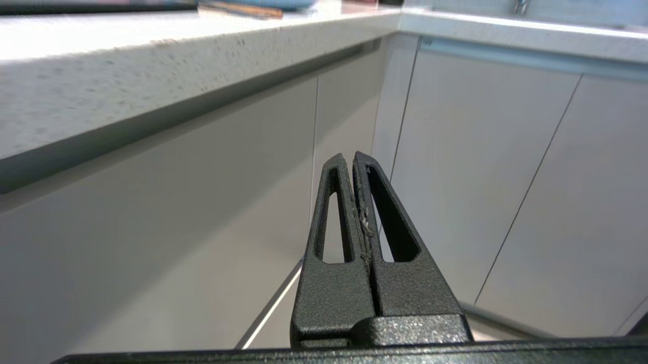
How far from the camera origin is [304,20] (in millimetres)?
369

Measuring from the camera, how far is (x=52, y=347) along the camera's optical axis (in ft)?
0.76

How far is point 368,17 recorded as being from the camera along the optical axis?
1.667 feet

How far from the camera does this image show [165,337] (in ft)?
1.10

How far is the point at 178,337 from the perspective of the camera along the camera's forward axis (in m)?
0.35

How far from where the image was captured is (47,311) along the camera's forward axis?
0.726 ft

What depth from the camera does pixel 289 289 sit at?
588 millimetres

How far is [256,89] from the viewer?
0.38m

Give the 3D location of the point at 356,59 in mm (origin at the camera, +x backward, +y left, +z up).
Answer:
(-593, -64, 232)

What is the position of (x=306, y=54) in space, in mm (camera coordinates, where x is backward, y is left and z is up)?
(-378, 17, 154)

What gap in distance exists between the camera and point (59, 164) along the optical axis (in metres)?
0.22
